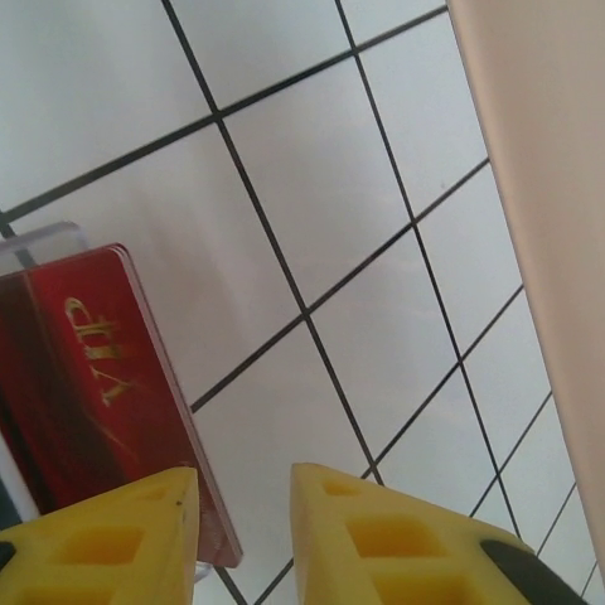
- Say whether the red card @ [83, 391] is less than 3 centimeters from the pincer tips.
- nope
